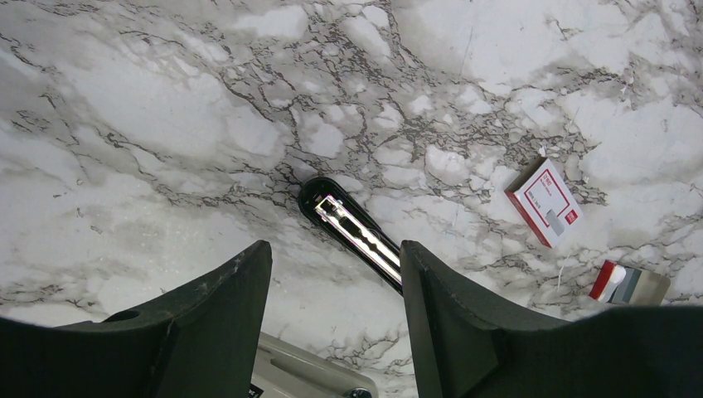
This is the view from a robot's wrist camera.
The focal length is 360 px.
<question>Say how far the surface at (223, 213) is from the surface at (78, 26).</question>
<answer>Taking depth into account, the surface at (223, 213) and the surface at (78, 26) are 4.7 inches apart.</answer>
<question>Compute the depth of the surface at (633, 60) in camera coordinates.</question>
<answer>The surface at (633, 60) lies at roughly 11.0 inches from the camera.</answer>
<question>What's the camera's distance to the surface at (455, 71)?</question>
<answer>The camera is separated from the surface at (455, 71) by 9.5 inches.</answer>
